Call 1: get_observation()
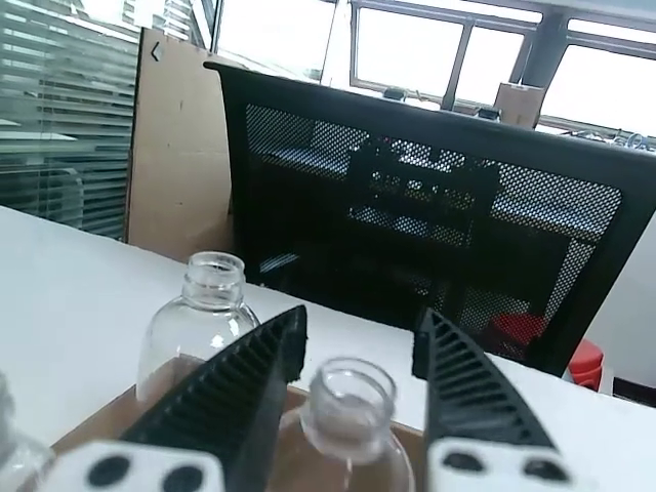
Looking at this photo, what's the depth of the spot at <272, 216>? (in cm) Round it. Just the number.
74
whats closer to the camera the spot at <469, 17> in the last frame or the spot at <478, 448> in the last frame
spot at <478, 448> in the last frame
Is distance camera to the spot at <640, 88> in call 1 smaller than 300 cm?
Yes
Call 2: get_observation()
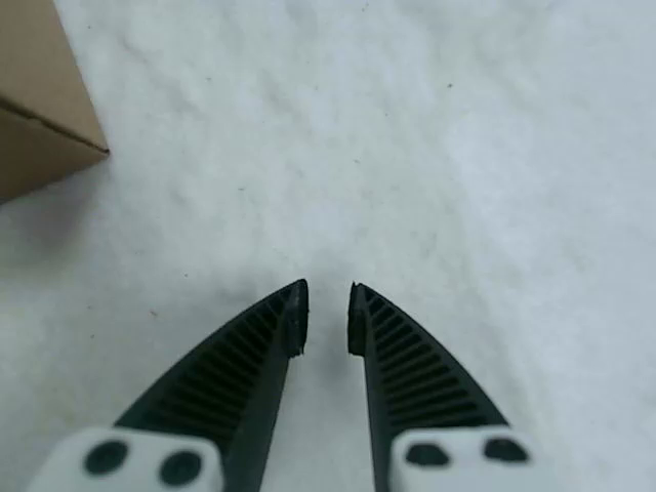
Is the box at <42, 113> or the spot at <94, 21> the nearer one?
box at <42, 113>
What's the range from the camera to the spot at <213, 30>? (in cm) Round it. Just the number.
20
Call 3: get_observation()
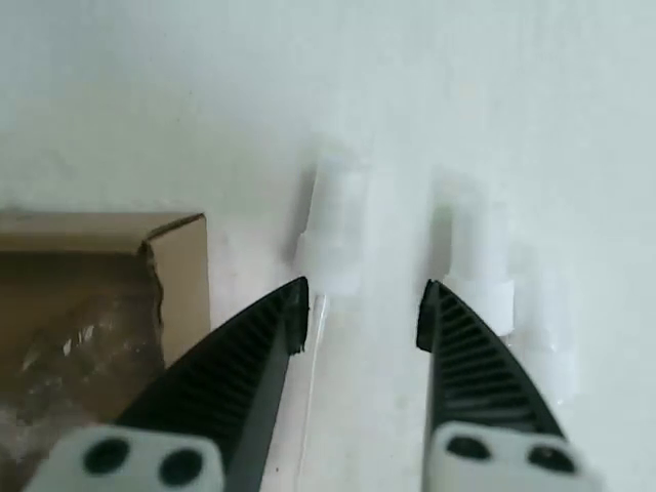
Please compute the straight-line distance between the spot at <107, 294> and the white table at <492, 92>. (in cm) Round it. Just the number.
16
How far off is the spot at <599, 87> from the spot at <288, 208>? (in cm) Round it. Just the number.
12
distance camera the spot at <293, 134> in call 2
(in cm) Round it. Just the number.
20
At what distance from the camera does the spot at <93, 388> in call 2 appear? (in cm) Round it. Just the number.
18
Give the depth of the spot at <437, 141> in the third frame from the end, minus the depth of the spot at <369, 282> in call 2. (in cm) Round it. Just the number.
38
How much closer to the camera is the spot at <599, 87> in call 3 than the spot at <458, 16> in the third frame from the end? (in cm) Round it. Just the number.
186
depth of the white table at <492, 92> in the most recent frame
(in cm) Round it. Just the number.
17
